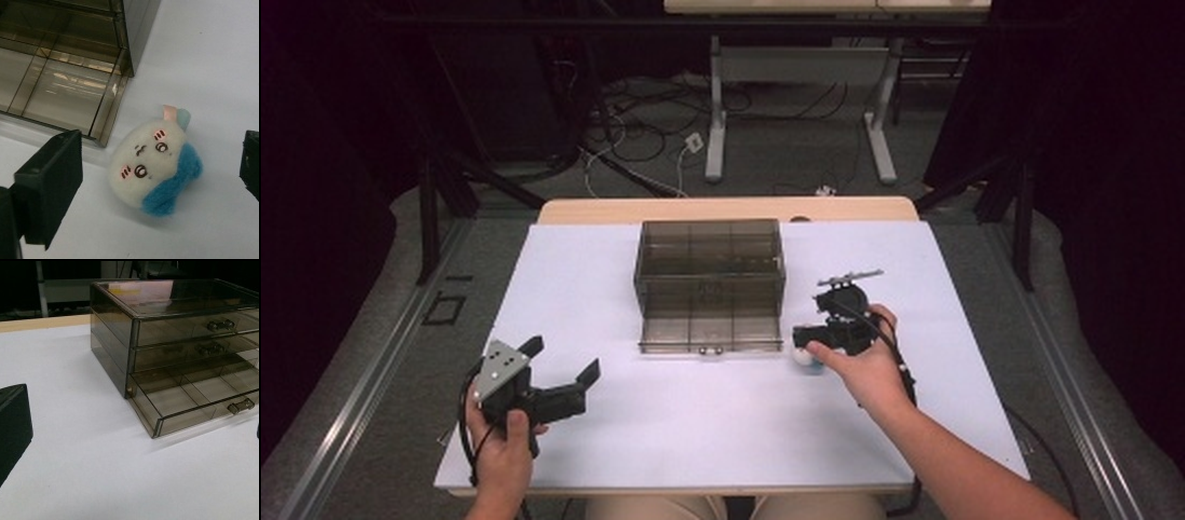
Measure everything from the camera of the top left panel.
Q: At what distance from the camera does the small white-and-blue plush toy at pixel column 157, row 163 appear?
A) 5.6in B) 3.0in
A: A) 5.6in
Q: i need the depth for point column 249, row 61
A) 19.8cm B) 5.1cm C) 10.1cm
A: A) 19.8cm
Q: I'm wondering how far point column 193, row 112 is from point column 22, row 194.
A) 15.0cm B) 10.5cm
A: A) 15.0cm
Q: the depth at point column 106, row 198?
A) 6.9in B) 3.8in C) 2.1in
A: A) 6.9in
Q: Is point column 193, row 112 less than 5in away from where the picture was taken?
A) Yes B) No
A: B) No
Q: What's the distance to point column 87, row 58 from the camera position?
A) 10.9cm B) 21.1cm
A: B) 21.1cm
